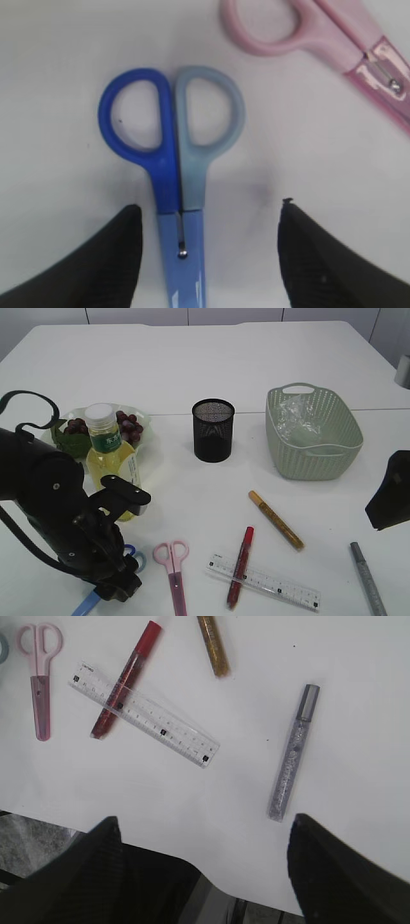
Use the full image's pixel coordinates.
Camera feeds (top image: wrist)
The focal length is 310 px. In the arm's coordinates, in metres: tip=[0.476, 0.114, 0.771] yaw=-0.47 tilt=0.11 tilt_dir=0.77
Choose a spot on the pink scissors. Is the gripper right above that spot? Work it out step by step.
Pink scissors: pixel (333, 33)
Where the gripper would land: (209, 214)
Gap right in the image ~ 0.042 m
Gap up in the image ~ 0.071 m
Image right, in the arm's axes = (cos(yaw), sin(yaw)) = (cos(-0.47), sin(-0.47)) = (0.892, -0.453)
Image up, in the arm's axes = (-sin(yaw), cos(yaw)) = (0.453, 0.892)
Move = gap right * image right + gap up * image up = 0.042 * (0.892, -0.453) + 0.071 * (0.453, 0.892) = (0.070, 0.044) m
Goal = tip + move = (0.476, 0.114) + (0.070, 0.044) = (0.546, 0.158) m
Length of the move = sqrt(0.070**2 + 0.044**2) = 0.083 m
Lined up (within 0.02 m)? 0.083 >= 0.02, so no
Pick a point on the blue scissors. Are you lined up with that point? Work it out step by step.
Blue scissors: pixel (176, 174)
Where the gripper would land: (209, 214)
Gap right in the image ~ -0.013 m
Gap up in the image ~ 0.019 m
Image right, in the arm's axes = (cos(yaw), sin(yaw)) = (cos(-0.47), sin(-0.47)) = (0.892, -0.453)
Image up, in the arm's axes = (-sin(yaw), cos(yaw)) = (0.453, 0.892)
Move = gap right * image right + gap up * image up = -0.013 * (0.892, -0.453) + 0.019 * (0.453, 0.892) = (-0.003, 0.023) m
Goal = tip + move = (0.476, 0.114) + (-0.003, 0.023) = (0.473, 0.137) m
Length of the move = sqrt((-0.003)**2 + 0.023**2) = 0.023 m
Lined up (within 0.02 m)? 0.023 >= 0.02, so no
